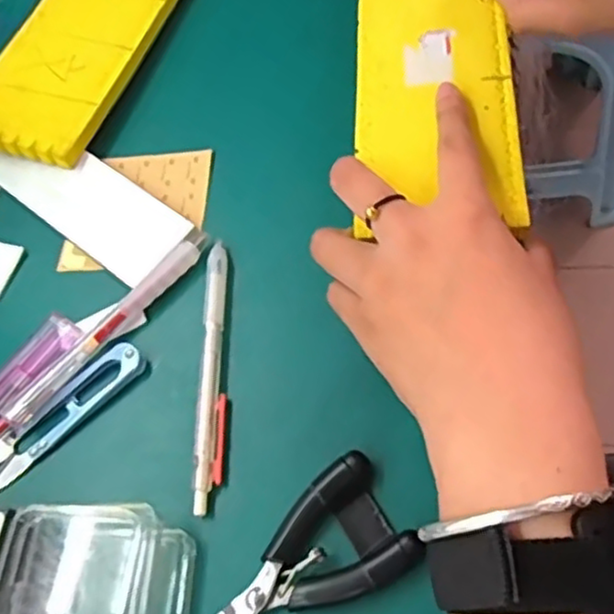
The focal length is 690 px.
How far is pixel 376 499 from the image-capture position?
0.32 m

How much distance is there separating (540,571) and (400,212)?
151mm

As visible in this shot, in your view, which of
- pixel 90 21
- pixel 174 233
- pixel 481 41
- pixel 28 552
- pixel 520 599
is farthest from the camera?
pixel 90 21

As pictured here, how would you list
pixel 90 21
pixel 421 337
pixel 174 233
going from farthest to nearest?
1. pixel 90 21
2. pixel 174 233
3. pixel 421 337

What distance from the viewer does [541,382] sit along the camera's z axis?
23.7 cm

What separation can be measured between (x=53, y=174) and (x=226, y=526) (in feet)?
0.77

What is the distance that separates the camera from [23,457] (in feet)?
1.17

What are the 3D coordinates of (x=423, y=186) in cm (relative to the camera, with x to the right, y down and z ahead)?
(5.6, -5.8, 32.4)

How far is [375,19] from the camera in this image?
1.244 feet

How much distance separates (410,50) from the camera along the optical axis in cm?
36.3

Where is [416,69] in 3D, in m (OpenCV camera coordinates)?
(0.058, -0.126, 0.357)

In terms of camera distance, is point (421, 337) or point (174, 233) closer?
point (421, 337)

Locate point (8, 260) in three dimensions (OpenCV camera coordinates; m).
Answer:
(-0.170, -0.028, 0.413)

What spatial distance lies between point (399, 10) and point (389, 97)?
0.219ft

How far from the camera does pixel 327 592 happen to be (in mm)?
297

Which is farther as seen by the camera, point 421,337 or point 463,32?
point 463,32

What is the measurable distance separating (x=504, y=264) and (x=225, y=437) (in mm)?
159

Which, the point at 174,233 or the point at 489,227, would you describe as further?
the point at 174,233

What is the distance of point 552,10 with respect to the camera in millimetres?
320

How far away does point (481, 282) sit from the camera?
25.9 cm

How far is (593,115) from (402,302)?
110.3 cm

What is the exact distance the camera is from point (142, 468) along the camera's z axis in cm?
34.8

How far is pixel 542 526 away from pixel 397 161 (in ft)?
0.61
